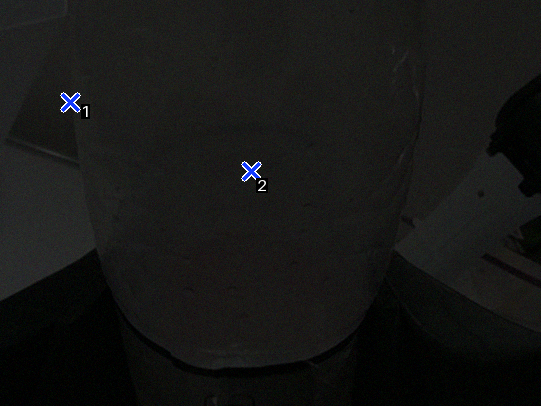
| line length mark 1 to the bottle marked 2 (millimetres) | 748 |
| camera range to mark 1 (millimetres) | 764 |
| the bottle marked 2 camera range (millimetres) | 77 |
